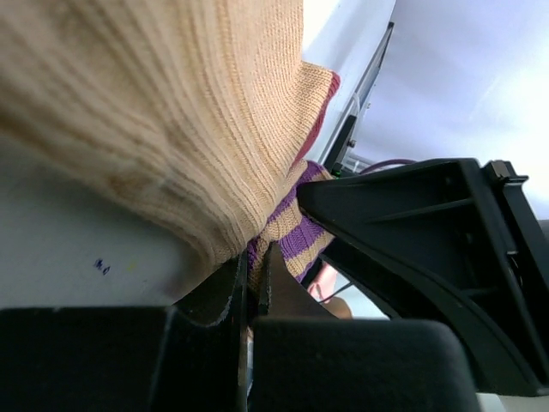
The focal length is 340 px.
Q1. How far back from the lens is the surface at <422, 183> in cm? Answer in JSON.
A1. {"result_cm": 16.8}

Q2. farther from camera: the surface at <208, 211> than the surface at <543, 139>? Answer in JSON.
A2. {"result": false}

Q3. the depth at the surface at <138, 152> in cm? Answer in JSON.
A3. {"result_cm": 6.1}

